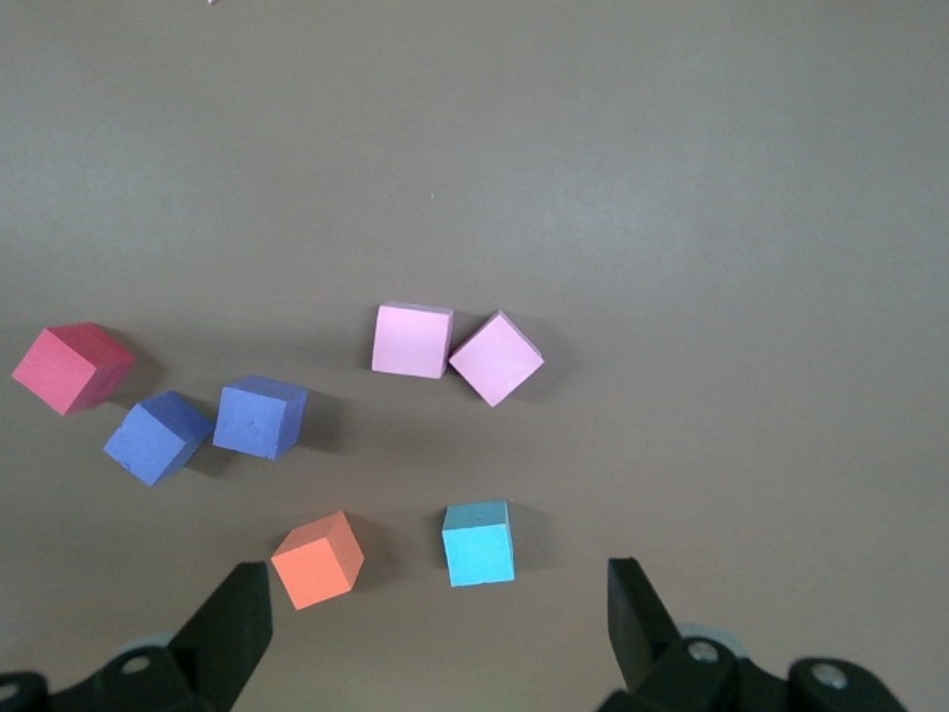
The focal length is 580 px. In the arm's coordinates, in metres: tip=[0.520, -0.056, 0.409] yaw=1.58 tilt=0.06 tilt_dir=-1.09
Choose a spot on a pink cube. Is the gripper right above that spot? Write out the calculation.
Pink cube: at (498, 356)
Spot straight below the gripper: (483, 368)
Error right in the picture ≈ 0.014 m
Error up in the picture ≈ 0.011 m
Picture right, in the arm's axes = (cos(yaw), sin(yaw)) = (cos(1.58), sin(1.58)) = (-0.009, 1.000)
Picture up, in the arm's axes = (-sin(yaw), cos(yaw)) = (-1.000, -0.009)
Move = error right × picture right + error up × picture up = 0.014 × (-0.009, 1.000) + 0.011 × (-1.000, -0.009) = (-0.011, 0.014) m
New position = tip + move = (0.520, -0.056) + (-0.011, 0.014) = (0.509, -0.042) m
Distance to move = √((-0.011)² + 0.014²) = 0.018 m
Lined up (within 0.02 m)? 0.018 < 0.02, so yes
